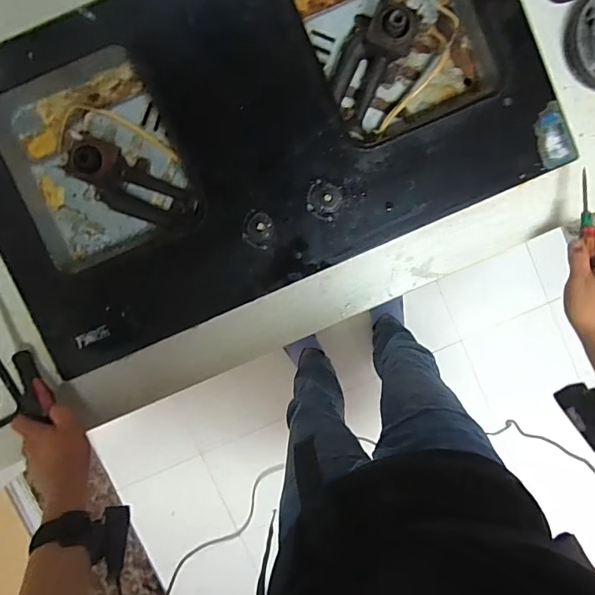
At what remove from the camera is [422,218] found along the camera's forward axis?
0.585 m

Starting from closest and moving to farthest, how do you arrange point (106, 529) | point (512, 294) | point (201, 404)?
1. point (106, 529)
2. point (512, 294)
3. point (201, 404)

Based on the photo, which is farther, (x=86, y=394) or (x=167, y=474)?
(x=167, y=474)

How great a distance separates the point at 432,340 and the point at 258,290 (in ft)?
3.132

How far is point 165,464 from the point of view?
1.459 meters

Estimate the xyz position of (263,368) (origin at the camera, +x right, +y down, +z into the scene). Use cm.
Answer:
(-10.1, 21.7, 139.8)

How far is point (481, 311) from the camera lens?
1.351 meters

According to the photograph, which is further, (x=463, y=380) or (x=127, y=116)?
(x=463, y=380)

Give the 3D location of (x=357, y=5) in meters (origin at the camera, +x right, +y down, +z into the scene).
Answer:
(0.085, -0.408, 0.603)

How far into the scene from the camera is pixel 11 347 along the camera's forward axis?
619 mm

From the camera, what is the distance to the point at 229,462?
4.706ft

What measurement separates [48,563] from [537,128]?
0.746 metres

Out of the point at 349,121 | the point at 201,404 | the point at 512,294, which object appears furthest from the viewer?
the point at 201,404

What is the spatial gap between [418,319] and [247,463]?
69.9 centimetres

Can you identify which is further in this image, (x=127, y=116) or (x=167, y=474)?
(x=167, y=474)

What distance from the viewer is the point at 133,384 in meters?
0.624

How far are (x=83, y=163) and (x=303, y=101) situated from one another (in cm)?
28.6

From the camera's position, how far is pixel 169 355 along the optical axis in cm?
62.5

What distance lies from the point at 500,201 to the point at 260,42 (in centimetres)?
37.3

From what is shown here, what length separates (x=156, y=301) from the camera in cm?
62.0

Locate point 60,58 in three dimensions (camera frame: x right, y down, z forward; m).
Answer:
(-0.307, -0.313, 0.589)

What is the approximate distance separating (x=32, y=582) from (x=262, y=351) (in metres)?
0.330

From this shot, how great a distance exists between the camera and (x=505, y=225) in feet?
1.919
